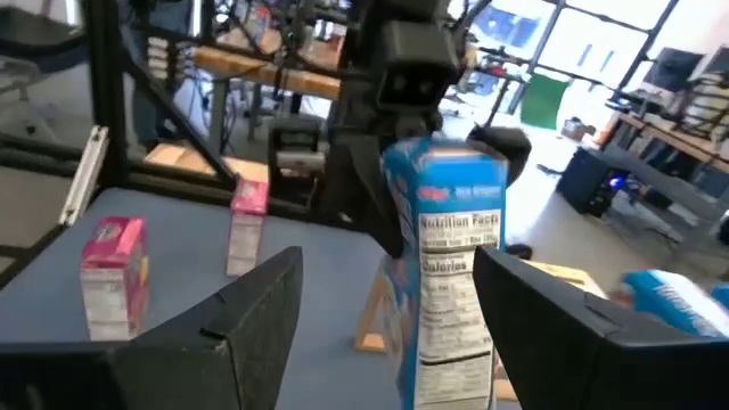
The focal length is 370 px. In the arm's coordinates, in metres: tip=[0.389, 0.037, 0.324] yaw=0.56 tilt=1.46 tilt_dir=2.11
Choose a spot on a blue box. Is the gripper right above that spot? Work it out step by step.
Blue box: pixel (447, 268)
Where the gripper would land: below the picture
Offset right in the picture ≈ 0.033 m
Offset up in the picture ≈ 0.041 m
Picture right, in the arm's axes = (cos(yaw), sin(yaw)) = (cos(0.56), sin(0.56)) = (0.847, 0.531)
Picture up, in the arm's axes = (-sin(yaw), cos(yaw)) = (-0.531, 0.847)
Move = offset right × picture right + offset up × picture up = 0.033 × (0.847, 0.531) + 0.041 × (-0.531, 0.847) = (0.006, 0.052) m
Goal = tip + move = (0.389, 0.037) + (0.006, 0.052) = (0.395, 0.089) m
Distance to move = √(0.006² + 0.052²) = 0.052 m
Lined up (within 0.02 m)? 0.052 ≥ 0.02, so no
